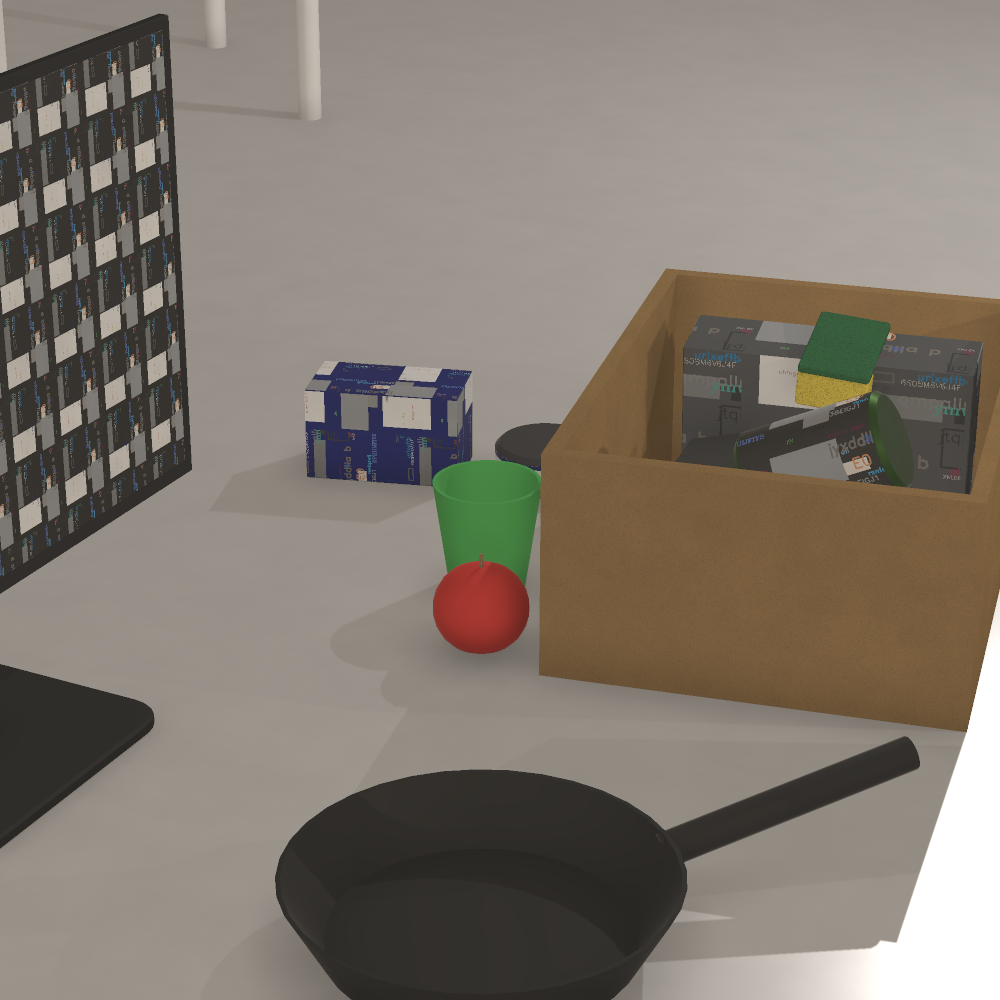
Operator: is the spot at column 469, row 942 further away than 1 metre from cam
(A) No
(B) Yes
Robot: B
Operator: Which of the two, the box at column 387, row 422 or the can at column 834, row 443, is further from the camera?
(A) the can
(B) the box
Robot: B
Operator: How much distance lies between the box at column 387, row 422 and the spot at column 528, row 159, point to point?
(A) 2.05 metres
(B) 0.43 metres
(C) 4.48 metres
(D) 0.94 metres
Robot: D
